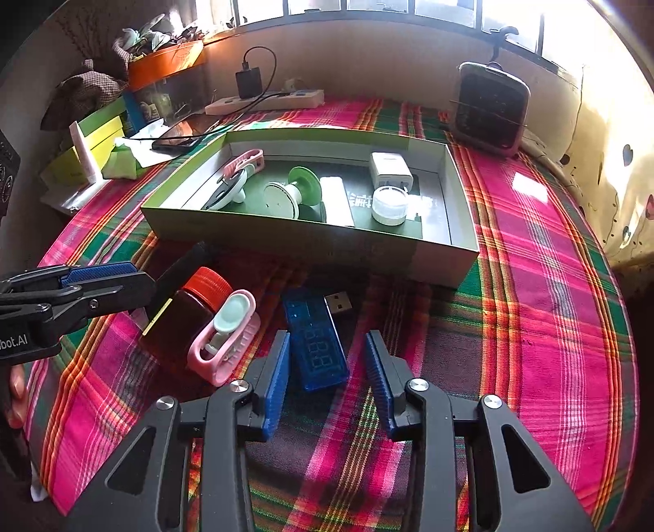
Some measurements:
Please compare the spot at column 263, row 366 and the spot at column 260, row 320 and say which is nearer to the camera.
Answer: The nearer one is the spot at column 263, row 366.
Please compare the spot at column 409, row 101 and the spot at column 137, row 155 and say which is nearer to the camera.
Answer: The nearer one is the spot at column 137, row 155.
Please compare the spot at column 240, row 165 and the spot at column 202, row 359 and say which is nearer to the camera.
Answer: The nearer one is the spot at column 202, row 359.
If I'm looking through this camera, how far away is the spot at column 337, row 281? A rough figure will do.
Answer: The camera is 15 cm from the spot at column 337, row 281.
